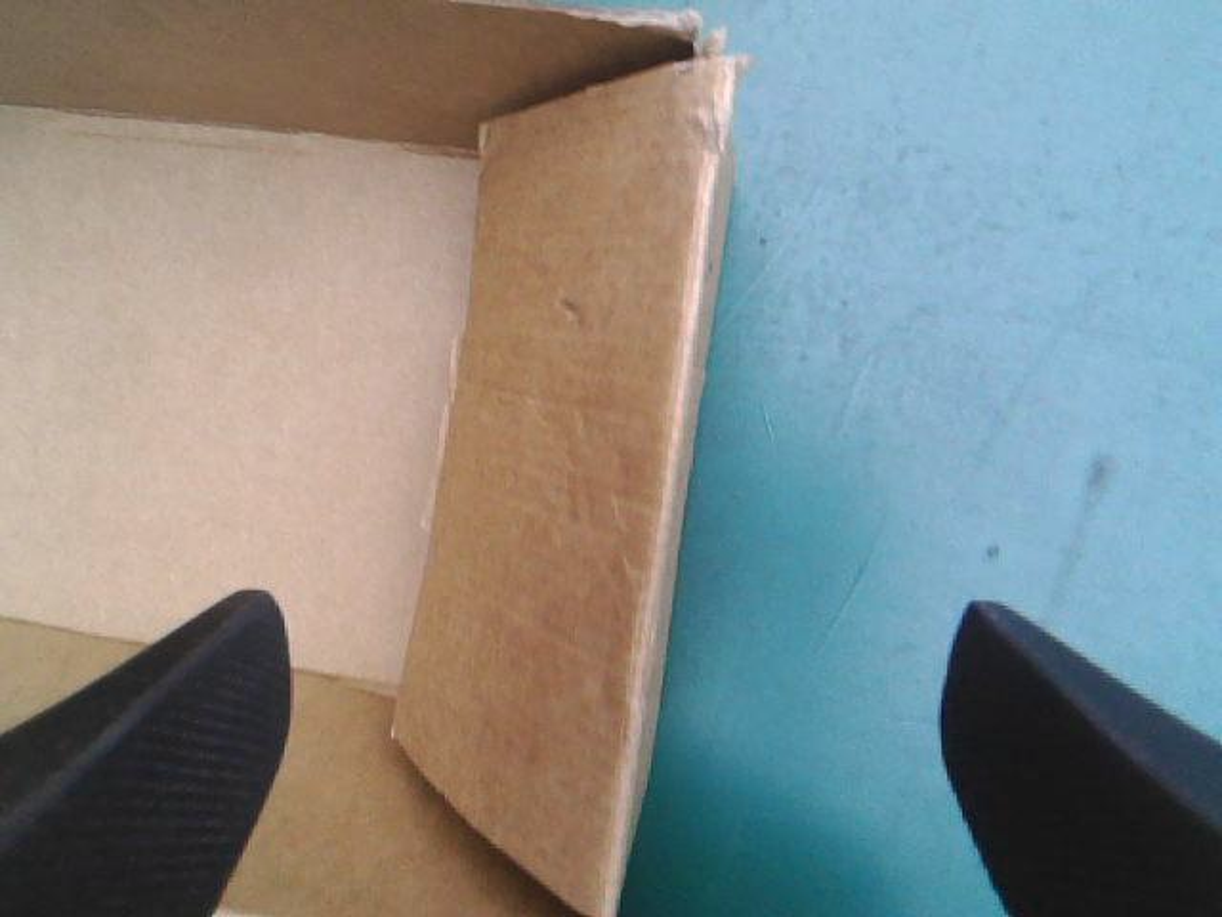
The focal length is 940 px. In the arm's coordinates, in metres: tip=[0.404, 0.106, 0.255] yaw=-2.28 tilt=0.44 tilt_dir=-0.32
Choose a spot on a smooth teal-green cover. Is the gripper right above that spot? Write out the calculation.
Smooth teal-green cover: pixel (965, 392)
Spot straight below the gripper: (669, 593)
Offset right in the picture ≈ 0.074 m
Offset up in the picture ≈ 0.047 m
Picture right, in the arm's axes = (cos(yaw), sin(yaw)) = (cos(-2.28), sin(-2.28)) = (-0.651, -0.759)
Picture up, in the arm's axes = (-sin(yaw), cos(yaw)) = (0.759, -0.651)
Move = offset right · picture right + offset up · picture up = 0.074 · (-0.651, -0.759) + 0.047 · (0.759, -0.651) = (-0.013, -0.087) m
New position = tip + move = (0.404, 0.106) + (-0.013, -0.087) = (0.391, 0.019) m
Length of the move = √((-0.013)² + (-0.087)²) = 0.088 m
Lined up (within 0.02 m)? 0.088 ≥ 0.02, so no
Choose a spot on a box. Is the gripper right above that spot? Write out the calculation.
Box: pixel (358, 276)
Spot straight below the gripper: (669, 593)
Offset right in the picture ≈ -0.115 m
Offset up in the picture ≈ 0.083 m
Picture right, in the arm's axes = (cos(yaw), sin(yaw)) = (cos(-2.28), sin(-2.28)) = (-0.651, -0.759)
Picture up, in the arm's axes = (-sin(yaw), cos(yaw)) = (0.759, -0.651)
Move = offset right · picture right + offset up · picture up = -0.115 · (-0.651, -0.759) + 0.083 · (0.759, -0.651) = (0.138, 0.033) m
New position = tip + move = (0.404, 0.106) + (0.138, 0.033) = (0.542, 0.139) m
Length of the move = √(0.138² + 0.033²) = 0.142 m
Lined up (within 0.02 m)? 0.142 ≥ 0.02, so no
